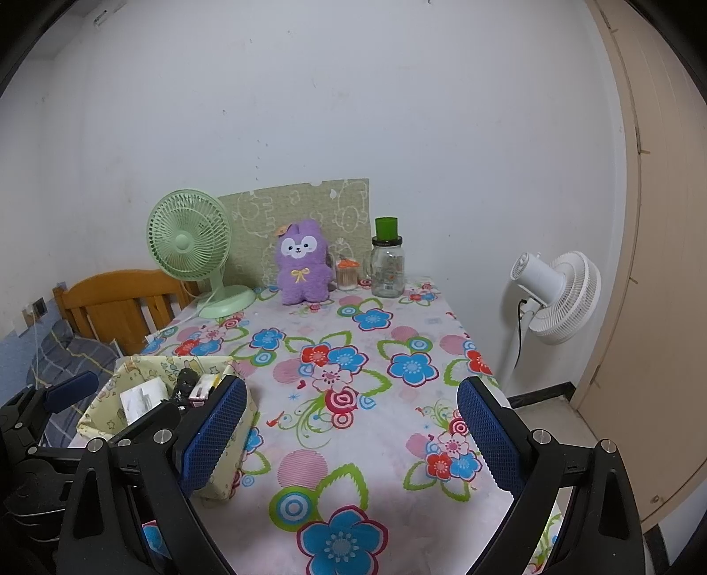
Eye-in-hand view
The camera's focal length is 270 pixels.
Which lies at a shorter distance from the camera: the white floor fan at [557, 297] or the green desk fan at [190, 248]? The green desk fan
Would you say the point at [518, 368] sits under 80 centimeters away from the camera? No
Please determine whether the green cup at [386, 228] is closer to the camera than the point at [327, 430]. No
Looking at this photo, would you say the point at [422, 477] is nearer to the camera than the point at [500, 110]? Yes
